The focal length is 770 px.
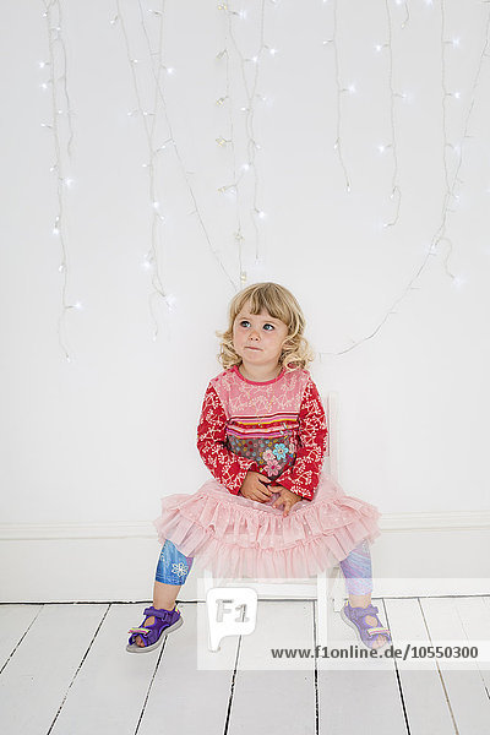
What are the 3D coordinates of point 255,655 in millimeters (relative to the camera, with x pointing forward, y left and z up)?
(1963, -27, -738)

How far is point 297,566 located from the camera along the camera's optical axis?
1.91 m

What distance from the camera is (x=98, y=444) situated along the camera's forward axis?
232 centimetres

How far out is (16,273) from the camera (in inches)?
89.4

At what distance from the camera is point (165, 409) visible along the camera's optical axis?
7.56ft

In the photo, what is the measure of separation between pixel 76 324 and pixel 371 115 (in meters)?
1.05

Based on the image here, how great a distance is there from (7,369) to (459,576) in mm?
1499

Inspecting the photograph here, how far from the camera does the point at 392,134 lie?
2.21 metres

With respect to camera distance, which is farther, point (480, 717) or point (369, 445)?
point (369, 445)

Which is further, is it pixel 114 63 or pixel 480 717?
pixel 114 63

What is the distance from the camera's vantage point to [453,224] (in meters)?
2.23

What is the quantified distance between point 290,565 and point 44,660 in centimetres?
68

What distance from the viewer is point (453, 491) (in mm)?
2324

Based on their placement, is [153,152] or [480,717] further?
[153,152]

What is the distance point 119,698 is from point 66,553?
2.13ft

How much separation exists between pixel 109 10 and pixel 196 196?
0.57 meters

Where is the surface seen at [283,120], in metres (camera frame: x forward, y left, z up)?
(2.20, -0.11, 0.71)

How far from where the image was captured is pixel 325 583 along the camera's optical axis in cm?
196

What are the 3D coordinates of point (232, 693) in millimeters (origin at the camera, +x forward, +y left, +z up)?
(1785, 30, -760)

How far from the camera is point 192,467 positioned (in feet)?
7.59

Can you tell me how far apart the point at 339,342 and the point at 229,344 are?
0.33 metres
